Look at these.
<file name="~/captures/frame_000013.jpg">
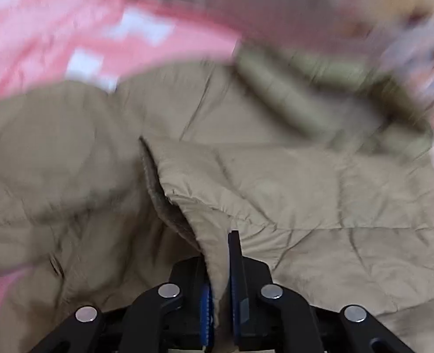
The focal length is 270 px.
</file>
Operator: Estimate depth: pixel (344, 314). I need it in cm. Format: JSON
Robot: {"answer_cm": 6.4}
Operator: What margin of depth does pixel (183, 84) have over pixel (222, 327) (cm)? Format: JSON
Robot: {"answer_cm": 16.7}
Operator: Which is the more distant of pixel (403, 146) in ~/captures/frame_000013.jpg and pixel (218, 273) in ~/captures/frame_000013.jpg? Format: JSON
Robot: {"answer": "pixel (403, 146) in ~/captures/frame_000013.jpg"}
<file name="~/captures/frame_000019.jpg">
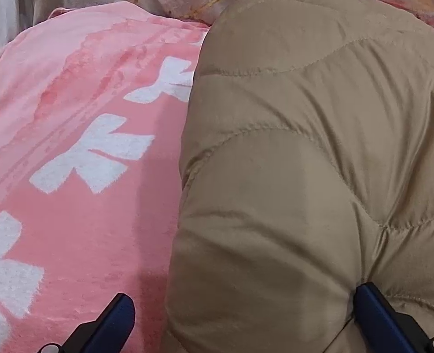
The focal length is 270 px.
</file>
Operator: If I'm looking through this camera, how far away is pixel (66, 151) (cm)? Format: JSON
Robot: {"answer_cm": 23.7}
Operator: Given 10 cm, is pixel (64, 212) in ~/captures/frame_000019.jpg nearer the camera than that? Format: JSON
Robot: {"answer": false}
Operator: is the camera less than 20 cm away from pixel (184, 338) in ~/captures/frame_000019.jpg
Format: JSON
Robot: {"answer": true}
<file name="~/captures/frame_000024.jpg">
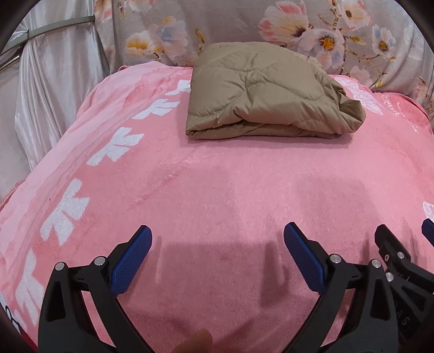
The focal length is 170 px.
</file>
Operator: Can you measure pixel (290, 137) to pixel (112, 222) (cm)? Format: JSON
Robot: {"answer_cm": 26.0}
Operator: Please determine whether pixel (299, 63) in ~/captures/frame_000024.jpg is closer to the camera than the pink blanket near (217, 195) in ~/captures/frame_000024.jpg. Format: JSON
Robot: {"answer": false}
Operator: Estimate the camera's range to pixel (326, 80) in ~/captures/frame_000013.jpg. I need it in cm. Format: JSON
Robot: {"answer_cm": 27.0}
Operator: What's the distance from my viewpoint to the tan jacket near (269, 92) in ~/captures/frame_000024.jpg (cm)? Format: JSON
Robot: {"answer_cm": 19.3}
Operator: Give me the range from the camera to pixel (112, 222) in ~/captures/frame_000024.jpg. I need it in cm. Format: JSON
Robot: {"answer_cm": 15.2}
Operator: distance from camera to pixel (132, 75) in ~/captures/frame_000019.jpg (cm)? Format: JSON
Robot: {"answer_cm": 34.4}
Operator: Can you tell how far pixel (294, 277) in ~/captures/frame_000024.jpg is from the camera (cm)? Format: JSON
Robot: {"answer_cm": 10.3}
